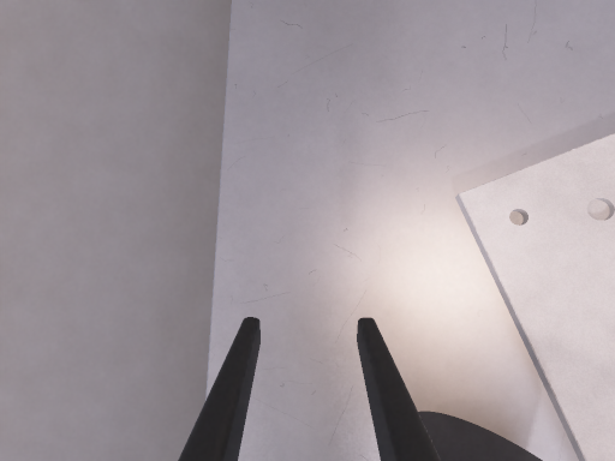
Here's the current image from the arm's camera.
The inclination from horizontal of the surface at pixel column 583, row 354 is 0°.
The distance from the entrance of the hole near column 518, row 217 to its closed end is 0.7 centimeters.
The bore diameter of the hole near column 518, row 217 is 0.9 centimeters.
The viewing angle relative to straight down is 16°.
